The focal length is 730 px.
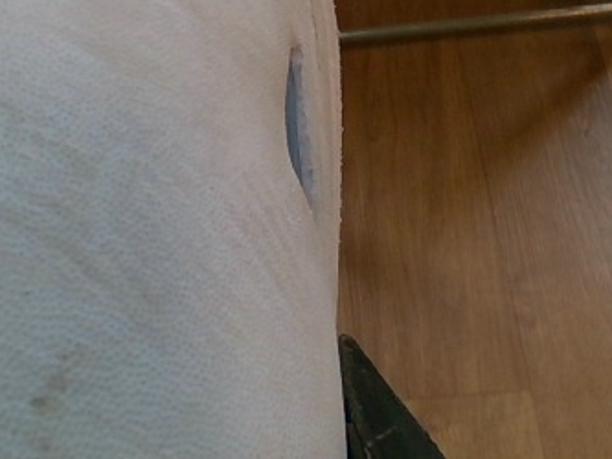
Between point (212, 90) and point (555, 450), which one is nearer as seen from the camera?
point (212, 90)

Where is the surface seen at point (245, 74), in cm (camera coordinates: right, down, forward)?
(-0.6, -1.6, 7.3)

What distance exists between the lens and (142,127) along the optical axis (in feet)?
0.204

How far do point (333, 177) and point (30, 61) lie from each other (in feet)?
0.138

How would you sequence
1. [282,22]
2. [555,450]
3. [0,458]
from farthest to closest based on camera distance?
[555,450] > [282,22] > [0,458]

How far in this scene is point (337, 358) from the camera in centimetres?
8.2

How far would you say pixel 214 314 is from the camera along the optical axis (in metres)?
0.064

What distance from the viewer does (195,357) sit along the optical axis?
0.062 m

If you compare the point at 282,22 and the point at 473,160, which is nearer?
the point at 282,22

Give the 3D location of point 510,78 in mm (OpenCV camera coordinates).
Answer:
(171, -128, 622)

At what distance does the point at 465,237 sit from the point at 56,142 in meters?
0.522

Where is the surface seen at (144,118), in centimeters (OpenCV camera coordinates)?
(-1.4, -1.0, 6.2)

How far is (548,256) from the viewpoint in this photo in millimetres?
551

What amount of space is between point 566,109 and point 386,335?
0.241 metres

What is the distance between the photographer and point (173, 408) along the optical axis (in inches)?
2.38

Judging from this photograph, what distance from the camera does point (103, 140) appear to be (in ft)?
0.197

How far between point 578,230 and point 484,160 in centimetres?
8.8

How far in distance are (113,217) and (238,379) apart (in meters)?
0.018

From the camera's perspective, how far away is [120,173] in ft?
0.197

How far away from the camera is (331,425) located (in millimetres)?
75

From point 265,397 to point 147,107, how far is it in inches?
1.11

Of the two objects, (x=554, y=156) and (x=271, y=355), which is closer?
(x=271, y=355)

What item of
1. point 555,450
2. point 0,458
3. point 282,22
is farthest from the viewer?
point 555,450
